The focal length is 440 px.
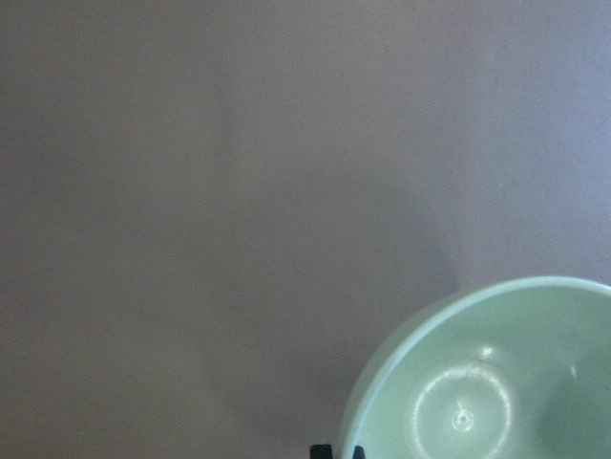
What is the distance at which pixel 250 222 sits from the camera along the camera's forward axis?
0.712ft

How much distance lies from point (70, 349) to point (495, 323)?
190 mm

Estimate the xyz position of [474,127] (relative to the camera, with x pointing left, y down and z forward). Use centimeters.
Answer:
(-9.3, -5.8, 24.5)

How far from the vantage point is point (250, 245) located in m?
0.217

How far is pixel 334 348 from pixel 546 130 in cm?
17.4

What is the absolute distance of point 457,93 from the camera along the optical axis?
242 mm

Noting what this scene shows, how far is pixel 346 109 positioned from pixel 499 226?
109mm

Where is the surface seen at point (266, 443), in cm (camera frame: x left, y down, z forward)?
(2.0, 10.6, 22.3)

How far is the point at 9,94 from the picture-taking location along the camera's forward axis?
19.7 centimetres

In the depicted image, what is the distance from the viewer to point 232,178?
0.215m

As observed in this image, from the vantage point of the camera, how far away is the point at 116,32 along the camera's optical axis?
204mm

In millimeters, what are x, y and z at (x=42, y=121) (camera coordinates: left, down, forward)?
(119, -50, 200)

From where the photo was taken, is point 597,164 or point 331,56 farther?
point 597,164

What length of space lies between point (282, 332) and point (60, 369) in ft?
0.340

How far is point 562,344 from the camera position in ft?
0.602

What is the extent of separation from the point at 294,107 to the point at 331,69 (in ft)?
0.092

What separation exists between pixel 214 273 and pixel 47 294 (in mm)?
75

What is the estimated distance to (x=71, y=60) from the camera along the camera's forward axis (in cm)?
20.1

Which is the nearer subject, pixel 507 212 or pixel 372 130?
pixel 372 130

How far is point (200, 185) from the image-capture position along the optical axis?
21.2 cm

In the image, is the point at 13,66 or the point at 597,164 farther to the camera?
the point at 597,164
